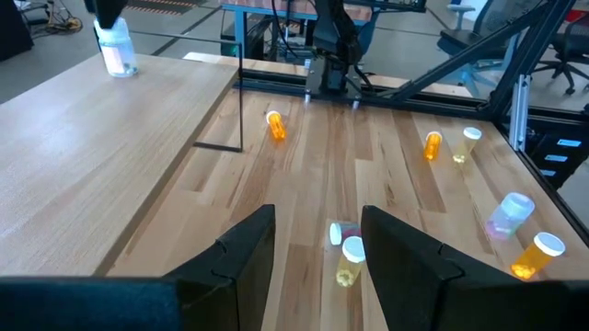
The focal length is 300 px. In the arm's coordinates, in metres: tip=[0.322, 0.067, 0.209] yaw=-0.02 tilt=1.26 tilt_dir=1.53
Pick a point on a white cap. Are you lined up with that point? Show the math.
White cap: at (352, 248)
Going straight down, the gripper lands: below the picture
Error right in the picture ≈ 0.058 m
Error up in the picture ≈ 0.113 m
Picture right, in the arm's axes = (cos(yaw), sin(yaw)) = (cos(-0.02), sin(-0.02)) = (1.000, -0.020)
Picture up, in the arm's axes = (-sin(yaw), cos(yaw)) = (0.020, 1.000)
Move = error right * picture right + error up * picture up = 0.058 * (1.000, -0.020) + 0.113 * (0.020, 1.000) = (0.060, 0.112) m
New position = tip + move = (0.322, 0.067) + (0.060, 0.112) = (0.382, 0.179) m
Distance to move = sqrt(0.060^2 + 0.112^2) = 0.127 m
Lined up (within 0.02 m)? 0.127 >= 0.02, so no
